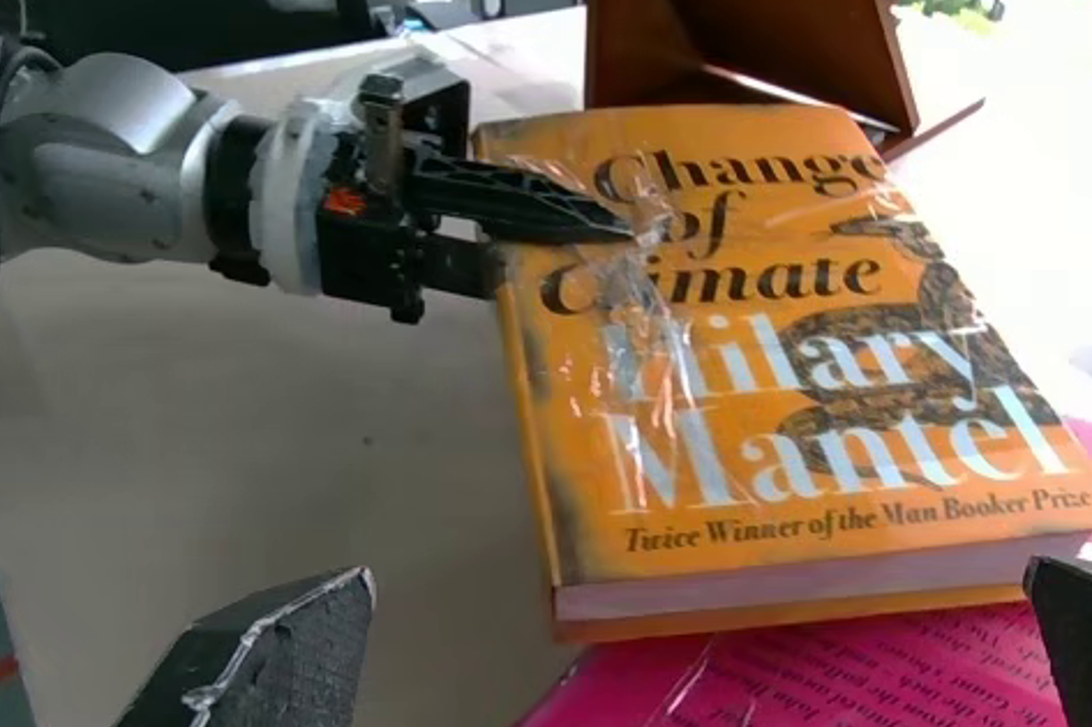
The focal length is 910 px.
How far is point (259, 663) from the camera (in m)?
0.07
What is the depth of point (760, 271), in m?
0.29
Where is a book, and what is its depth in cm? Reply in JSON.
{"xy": [781, 423], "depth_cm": 24.6}
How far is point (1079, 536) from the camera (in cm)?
22.2
